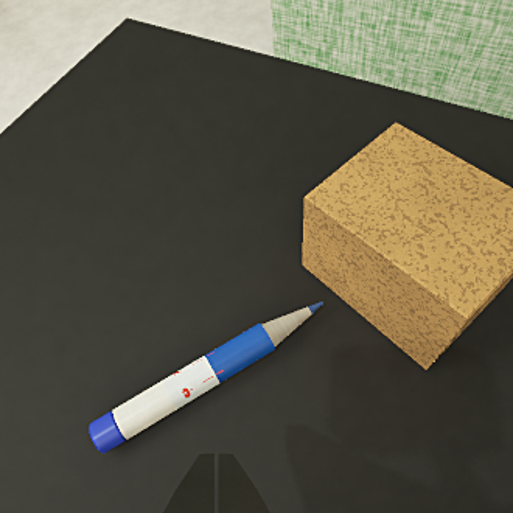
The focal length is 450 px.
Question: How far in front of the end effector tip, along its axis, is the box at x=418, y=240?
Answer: Around 6.8 cm

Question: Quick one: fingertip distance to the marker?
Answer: Around 10.0 cm

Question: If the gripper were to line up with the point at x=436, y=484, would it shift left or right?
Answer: Right

